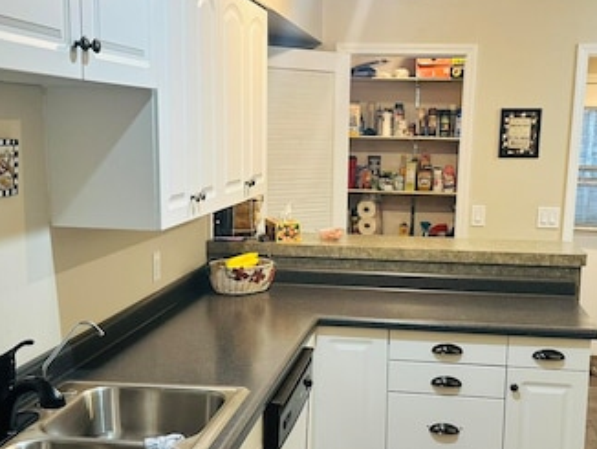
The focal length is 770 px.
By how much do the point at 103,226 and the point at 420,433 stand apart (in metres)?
1.52

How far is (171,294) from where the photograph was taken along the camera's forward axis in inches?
118

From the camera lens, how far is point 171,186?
2185 millimetres

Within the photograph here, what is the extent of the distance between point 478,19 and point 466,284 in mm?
1882

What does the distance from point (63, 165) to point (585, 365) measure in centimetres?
193

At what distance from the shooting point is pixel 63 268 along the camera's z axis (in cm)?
222

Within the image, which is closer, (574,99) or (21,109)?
(21,109)

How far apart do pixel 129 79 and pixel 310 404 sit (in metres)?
1.43

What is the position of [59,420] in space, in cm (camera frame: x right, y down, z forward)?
(-59, 48, 191)

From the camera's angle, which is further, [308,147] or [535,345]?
[308,147]

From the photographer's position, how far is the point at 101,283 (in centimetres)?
245

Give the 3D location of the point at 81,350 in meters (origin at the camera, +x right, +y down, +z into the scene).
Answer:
(-0.63, 0.37, 2.28)

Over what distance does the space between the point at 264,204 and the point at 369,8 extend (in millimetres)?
1366

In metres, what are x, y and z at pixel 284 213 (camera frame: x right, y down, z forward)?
(-0.07, -0.06, 4.16)

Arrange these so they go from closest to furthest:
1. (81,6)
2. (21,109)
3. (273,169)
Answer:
(81,6), (21,109), (273,169)

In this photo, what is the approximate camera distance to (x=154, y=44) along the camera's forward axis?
2.05 m

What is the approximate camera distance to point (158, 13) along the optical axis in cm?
208

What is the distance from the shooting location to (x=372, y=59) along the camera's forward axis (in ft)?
17.7

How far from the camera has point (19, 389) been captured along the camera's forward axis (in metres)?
1.78

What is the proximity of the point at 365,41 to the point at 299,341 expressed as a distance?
256cm

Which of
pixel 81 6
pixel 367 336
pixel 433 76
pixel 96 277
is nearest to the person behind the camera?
pixel 81 6

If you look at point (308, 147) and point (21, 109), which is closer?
point (21, 109)

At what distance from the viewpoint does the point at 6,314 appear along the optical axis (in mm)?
1939
